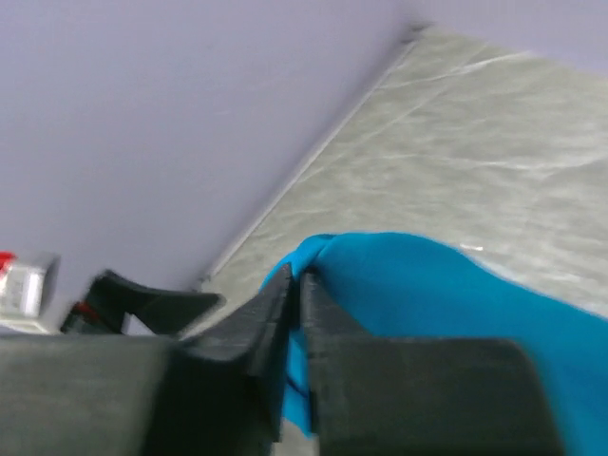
Q1. How distant is the spot at 29,300 from the spot at 455,55? I need it in cm. Answer in JSON.
A1. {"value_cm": 64.0}

Q2. How far is the spot at 23,226 from where the picture was taken? I need it in cm. Answer in JSON.
A2. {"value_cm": 52.0}

Q3. Measured from the camera, is the spot at 2,297 farther than the spot at 227,30? Answer in JSON.
A3. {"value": false}

Q4. how far the spot at 23,226 from the spot at 503,142
I need it in cm. Answer in JSON.
A4. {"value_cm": 67.6}

Q5. The spot at 455,55 is further than the spot at 564,162 by how much? I need it in cm. Answer in JSON.
A5. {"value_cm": 14.7}

Q6. Is it the case that the spot at 503,142 lies farther from the camera than the spot at 29,300? Answer in JSON.
A6. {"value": true}

